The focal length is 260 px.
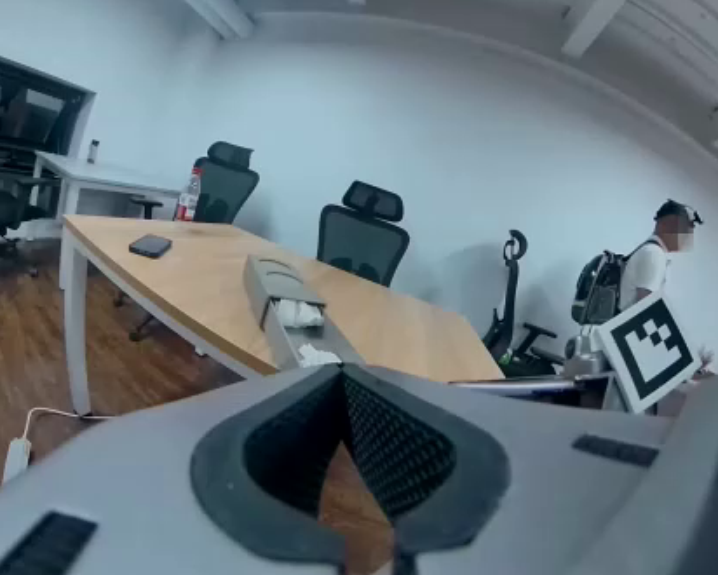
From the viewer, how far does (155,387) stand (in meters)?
1.008

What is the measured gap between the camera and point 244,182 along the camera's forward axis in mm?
1540

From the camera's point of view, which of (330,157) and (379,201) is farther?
(330,157)

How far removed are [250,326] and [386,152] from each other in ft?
5.721

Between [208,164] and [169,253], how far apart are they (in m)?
1.335

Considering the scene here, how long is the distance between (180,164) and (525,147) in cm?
301.3

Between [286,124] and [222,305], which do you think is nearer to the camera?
[222,305]

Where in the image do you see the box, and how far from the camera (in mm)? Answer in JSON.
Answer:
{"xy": [277, 277], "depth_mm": 545}

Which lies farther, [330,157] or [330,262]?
[330,157]

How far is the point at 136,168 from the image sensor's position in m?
1.934

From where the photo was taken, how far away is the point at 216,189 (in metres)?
1.536

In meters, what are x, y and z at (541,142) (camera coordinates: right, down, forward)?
(1.378, -1.007, 1.559)

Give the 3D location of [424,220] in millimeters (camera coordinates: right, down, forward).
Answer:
(476, -473, 1829)

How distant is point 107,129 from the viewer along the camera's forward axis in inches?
58.40

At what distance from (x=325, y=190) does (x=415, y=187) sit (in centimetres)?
68.6

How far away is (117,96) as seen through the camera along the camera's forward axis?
1400mm

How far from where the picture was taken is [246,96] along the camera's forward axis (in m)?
1.826

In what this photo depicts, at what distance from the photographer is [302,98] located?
1.768 metres
